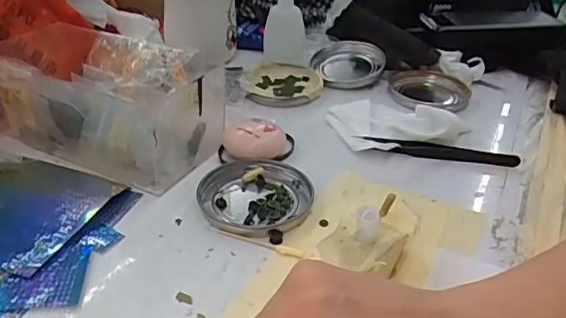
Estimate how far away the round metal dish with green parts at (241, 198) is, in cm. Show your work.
Edges: (196, 198), (314, 198)
Physical span ≈ 8.3 cm
Span in pixels = 314 − 196 = 118 px
Focal length ≈ 530 px
Distance = focal length × physical span / span in pixels = 530 × 8.3 / 118 = 37.3 cm
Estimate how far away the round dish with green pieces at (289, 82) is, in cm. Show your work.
Edges: (246, 82), (323, 87)
Physical span ≈ 7.7 cm
Span in pixels = √((323 − 246)² + (87 − 82)²) = 77 px
Distance = focal length × physical span / span in pixels = 530 × 7.7 / 77 = 53.0 cm
